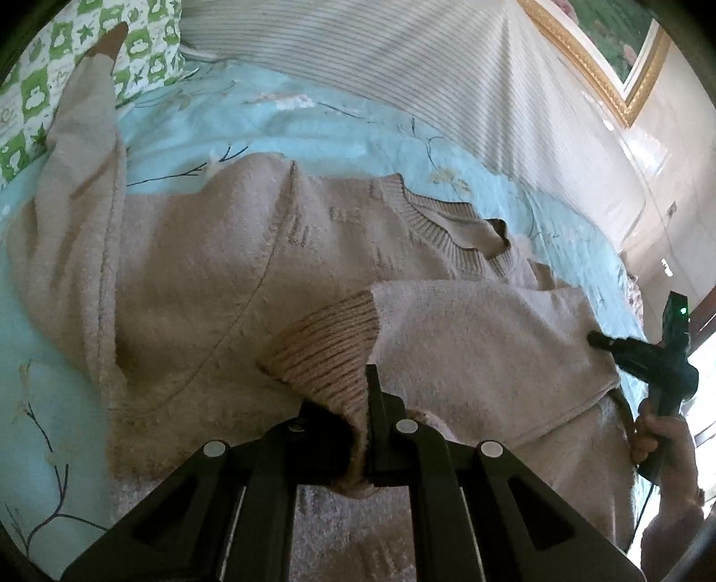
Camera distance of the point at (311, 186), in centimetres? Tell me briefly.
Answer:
The distance from the camera to the point at (311, 186) is 19.1 centimeters.
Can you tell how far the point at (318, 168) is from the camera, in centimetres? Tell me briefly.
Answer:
Along the camera's viewing axis, the point at (318, 168) is 22.9 centimeters out.
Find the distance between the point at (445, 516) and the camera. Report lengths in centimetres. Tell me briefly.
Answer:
The z-distance from the camera to the point at (445, 516) is 4.3 centimeters.
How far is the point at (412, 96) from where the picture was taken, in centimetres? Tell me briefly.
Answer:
The distance between the lens and the point at (412, 96) is 34.9 centimeters.
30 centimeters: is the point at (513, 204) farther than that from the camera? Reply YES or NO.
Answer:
YES
